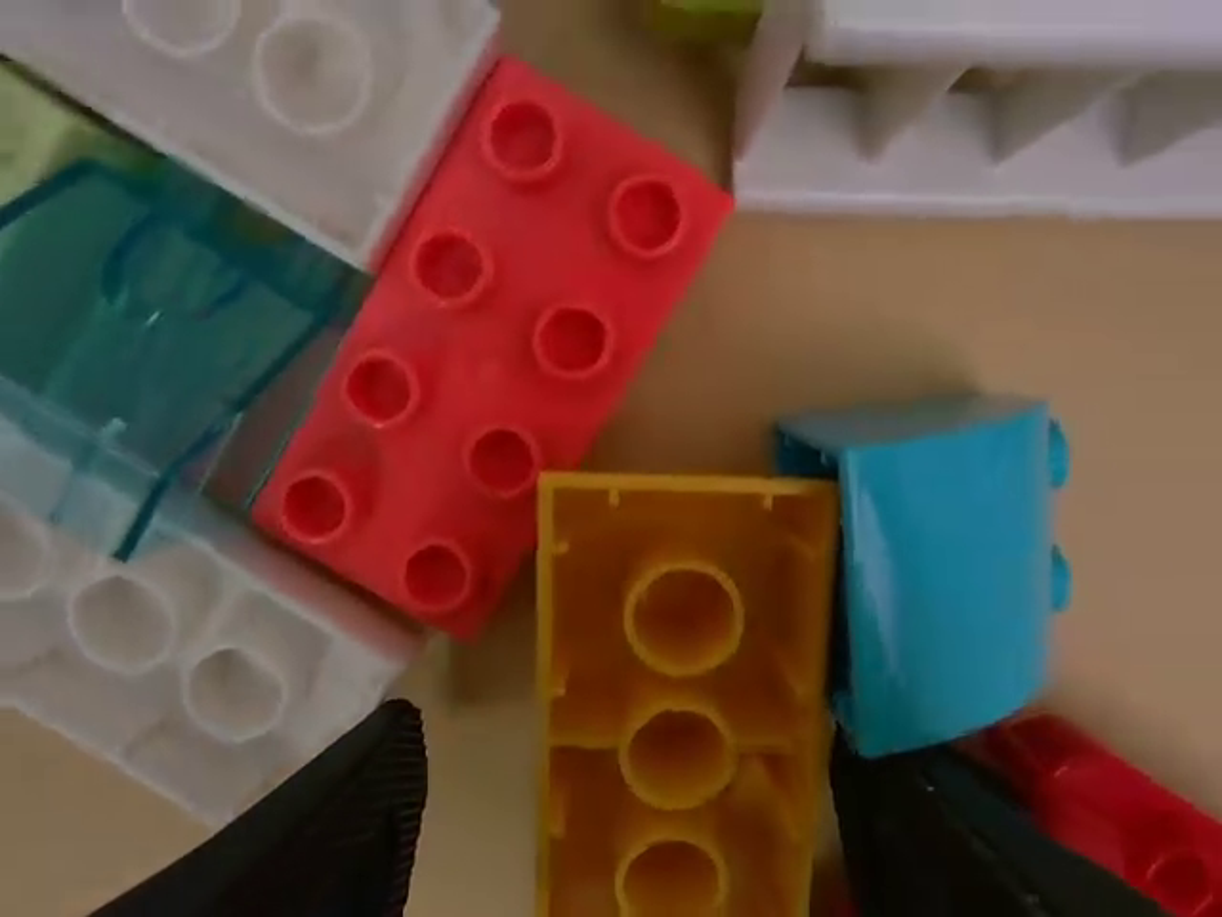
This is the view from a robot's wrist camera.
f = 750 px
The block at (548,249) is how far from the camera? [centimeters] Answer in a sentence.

The block at (548,249) is at a depth of 8.5 centimeters.

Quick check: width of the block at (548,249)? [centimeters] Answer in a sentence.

The span of the block at (548,249) from edge to edge is 3.0 centimeters.

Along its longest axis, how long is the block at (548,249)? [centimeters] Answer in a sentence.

The longest side of the block at (548,249) is approximately 6.1 centimeters.

